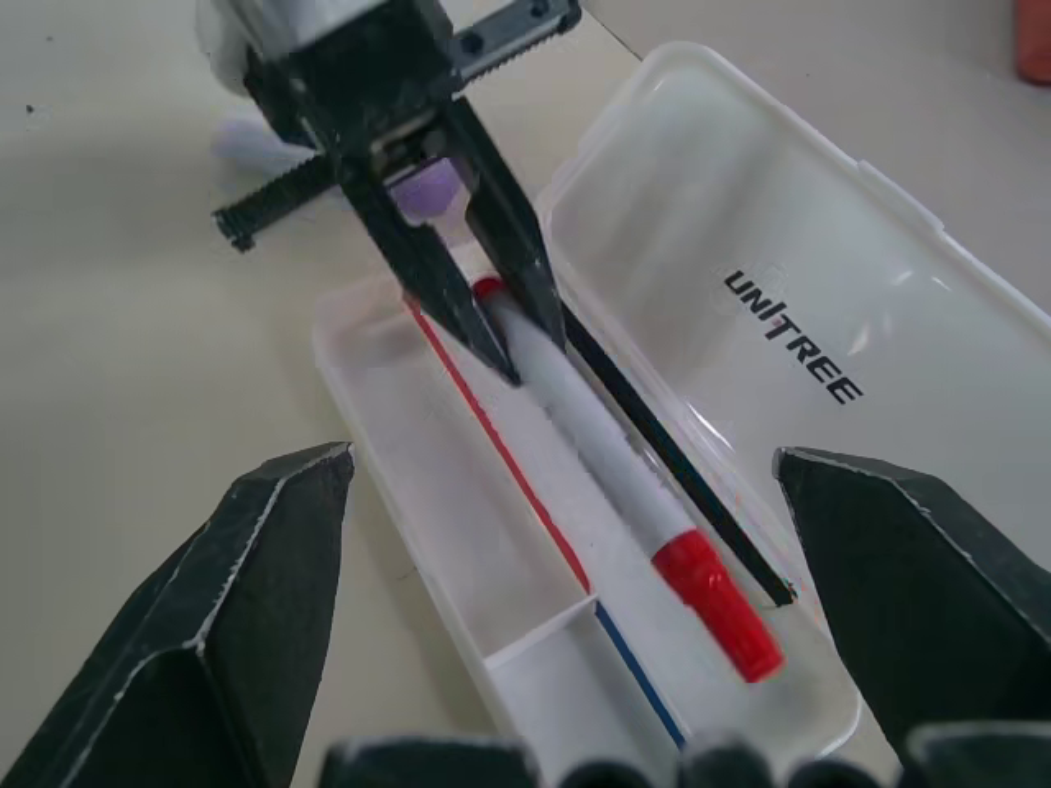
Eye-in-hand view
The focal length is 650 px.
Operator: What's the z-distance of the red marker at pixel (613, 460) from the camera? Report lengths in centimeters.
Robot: Approx. 17 cm.
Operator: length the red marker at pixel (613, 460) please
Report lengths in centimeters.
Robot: Approx. 12 cm.
